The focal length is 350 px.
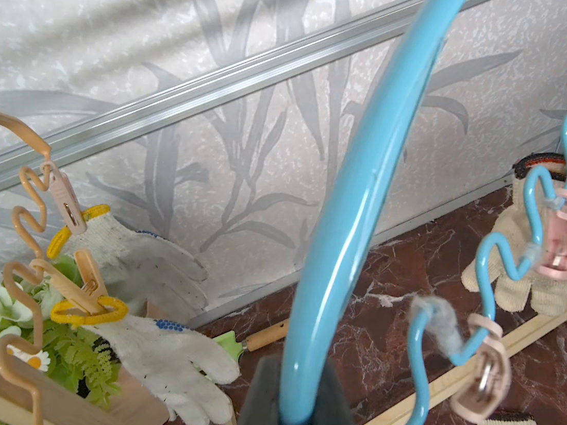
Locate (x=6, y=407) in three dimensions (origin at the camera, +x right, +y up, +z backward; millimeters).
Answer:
(-135, -88, -185)

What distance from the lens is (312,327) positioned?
6.8 cm

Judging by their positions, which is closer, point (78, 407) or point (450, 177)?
point (78, 407)

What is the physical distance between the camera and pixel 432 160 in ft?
2.074

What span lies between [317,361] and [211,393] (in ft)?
1.204

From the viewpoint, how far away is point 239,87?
1.307 feet

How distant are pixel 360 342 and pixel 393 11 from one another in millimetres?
451

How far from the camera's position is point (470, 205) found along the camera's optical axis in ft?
2.187

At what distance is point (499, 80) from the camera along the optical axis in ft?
1.845

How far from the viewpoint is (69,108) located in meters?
0.401

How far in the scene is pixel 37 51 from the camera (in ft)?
1.176

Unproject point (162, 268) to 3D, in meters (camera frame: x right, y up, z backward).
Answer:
(-0.149, -0.062, -0.445)

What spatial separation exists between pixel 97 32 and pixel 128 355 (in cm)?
30.4

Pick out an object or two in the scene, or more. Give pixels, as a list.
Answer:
- tan hanger (31, 215)

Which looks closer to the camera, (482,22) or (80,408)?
(80,408)

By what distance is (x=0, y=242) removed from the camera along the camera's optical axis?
0.481 meters

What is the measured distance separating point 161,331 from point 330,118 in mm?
352

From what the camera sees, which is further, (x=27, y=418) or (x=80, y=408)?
(x=80, y=408)
